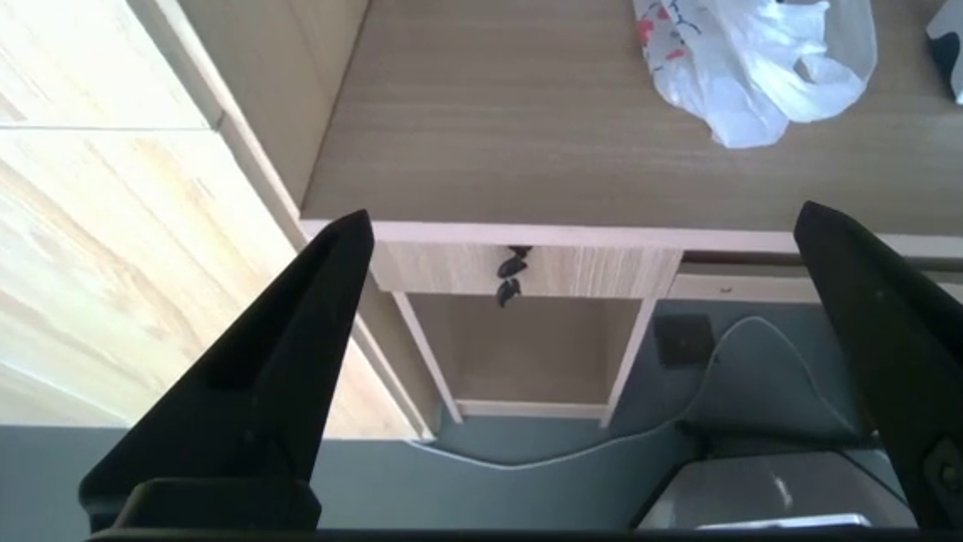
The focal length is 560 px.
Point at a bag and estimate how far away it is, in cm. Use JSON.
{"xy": [760, 63], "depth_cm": 40.3}
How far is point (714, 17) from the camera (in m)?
0.45
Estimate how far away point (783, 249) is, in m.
0.44
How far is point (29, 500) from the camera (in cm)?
103.6
